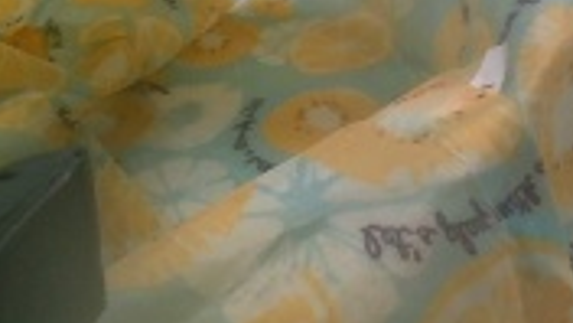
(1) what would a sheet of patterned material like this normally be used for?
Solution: it's normally used for covering something, like a table or a bed.
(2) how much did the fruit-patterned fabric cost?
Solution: can't tell from the photo
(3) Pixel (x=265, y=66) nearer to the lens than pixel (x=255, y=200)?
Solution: no
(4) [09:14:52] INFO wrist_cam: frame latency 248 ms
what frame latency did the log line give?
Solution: the log gives a frame latency of 248 ms.
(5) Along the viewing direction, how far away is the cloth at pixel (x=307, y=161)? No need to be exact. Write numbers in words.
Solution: one hundred seventeen millimetres
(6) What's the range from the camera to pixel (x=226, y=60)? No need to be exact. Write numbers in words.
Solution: two hundred seventy-nine millimetres
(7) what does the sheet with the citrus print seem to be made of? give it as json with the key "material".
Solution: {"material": "fabric"}
